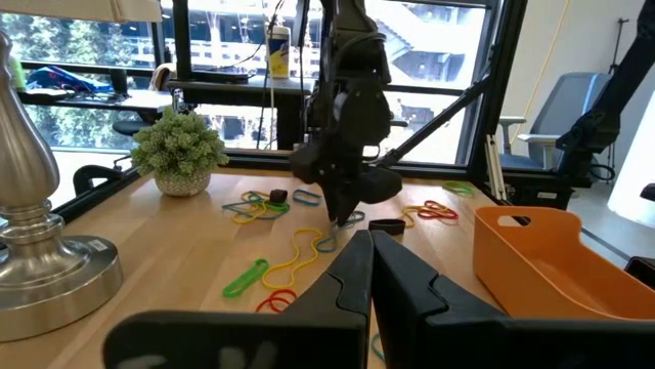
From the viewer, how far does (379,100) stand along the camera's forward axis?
1.209 ft

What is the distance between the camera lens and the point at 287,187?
2.171 ft

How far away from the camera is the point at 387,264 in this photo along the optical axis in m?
0.082

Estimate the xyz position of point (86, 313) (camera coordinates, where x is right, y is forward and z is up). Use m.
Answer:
(-0.229, 0.307, -0.117)

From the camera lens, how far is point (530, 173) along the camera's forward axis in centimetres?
77.3

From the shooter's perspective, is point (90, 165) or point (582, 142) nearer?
point (90, 165)

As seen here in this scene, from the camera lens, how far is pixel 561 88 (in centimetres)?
204.3

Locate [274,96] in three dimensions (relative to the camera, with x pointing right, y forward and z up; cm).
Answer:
(-16.8, 100.3, 27.7)

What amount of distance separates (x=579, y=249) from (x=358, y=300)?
45.8cm

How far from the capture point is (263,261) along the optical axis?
16.22 inches

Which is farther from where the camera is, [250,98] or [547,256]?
[250,98]

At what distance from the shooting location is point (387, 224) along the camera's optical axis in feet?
1.629

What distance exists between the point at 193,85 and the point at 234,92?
11.8 centimetres

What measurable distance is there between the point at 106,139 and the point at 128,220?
198.4 centimetres

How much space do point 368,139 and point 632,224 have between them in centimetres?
323.8

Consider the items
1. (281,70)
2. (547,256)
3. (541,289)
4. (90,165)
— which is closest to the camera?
(541,289)

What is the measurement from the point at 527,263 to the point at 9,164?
0.444 metres

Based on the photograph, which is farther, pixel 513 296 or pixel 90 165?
pixel 90 165

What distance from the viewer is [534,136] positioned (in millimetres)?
1772

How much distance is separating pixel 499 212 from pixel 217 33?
2089 mm

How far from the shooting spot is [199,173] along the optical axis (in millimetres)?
549

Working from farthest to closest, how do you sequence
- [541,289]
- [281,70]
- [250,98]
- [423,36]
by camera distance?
[423,36]
[281,70]
[250,98]
[541,289]

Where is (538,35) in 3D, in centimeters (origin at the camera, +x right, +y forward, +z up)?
(146.9, 231.2, 107.8)
